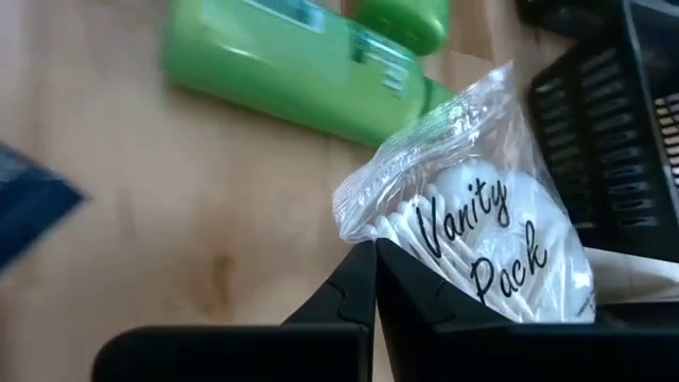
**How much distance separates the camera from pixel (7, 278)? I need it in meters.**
0.081 m

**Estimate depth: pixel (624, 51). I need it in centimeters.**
13.3 cm

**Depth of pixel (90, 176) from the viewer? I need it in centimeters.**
9.2 cm

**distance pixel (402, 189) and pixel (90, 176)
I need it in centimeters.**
9.3 cm

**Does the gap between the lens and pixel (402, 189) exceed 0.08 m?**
Yes

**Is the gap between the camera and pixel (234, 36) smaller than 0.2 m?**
Yes

